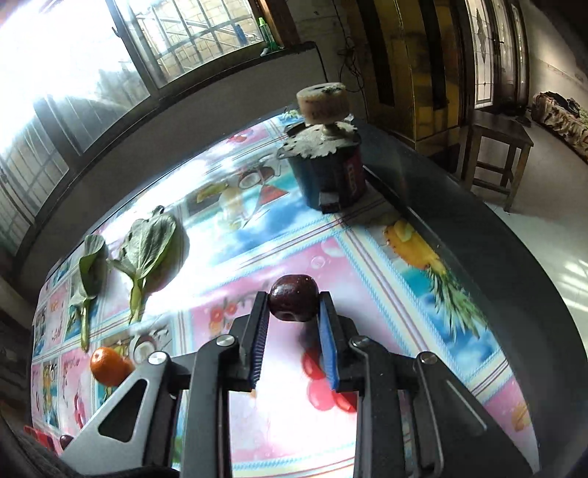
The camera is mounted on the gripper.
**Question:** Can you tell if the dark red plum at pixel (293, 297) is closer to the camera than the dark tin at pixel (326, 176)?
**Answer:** Yes.

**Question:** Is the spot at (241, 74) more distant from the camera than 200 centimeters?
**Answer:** No.

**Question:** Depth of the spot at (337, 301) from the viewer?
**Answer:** About 13.1 centimeters.

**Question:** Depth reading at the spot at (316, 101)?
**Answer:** About 11.9 centimeters.

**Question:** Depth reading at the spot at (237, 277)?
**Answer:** About 16.6 centimeters.

